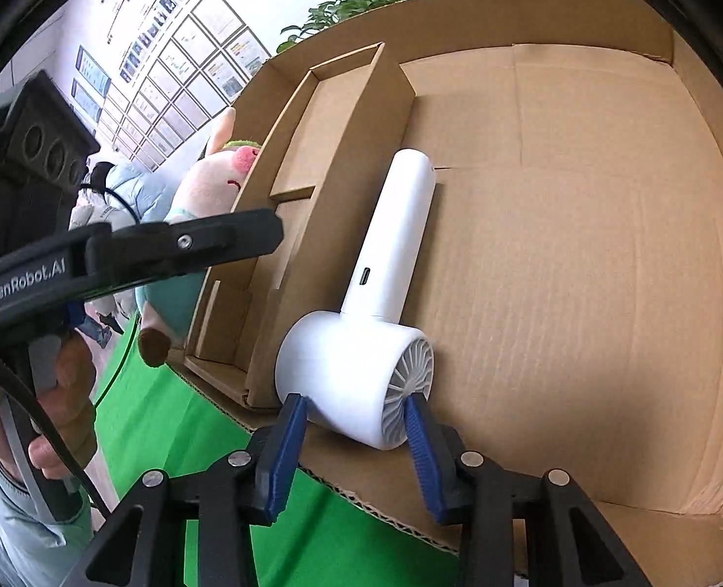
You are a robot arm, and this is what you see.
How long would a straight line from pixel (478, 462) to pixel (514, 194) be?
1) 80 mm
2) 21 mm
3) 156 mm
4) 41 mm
3
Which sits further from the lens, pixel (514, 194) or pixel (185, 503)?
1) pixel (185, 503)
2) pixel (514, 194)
2
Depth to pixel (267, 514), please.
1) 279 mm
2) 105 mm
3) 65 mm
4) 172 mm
3
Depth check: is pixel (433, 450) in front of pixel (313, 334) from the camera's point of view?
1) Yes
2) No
1
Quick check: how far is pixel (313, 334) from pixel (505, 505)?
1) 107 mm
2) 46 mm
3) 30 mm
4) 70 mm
1
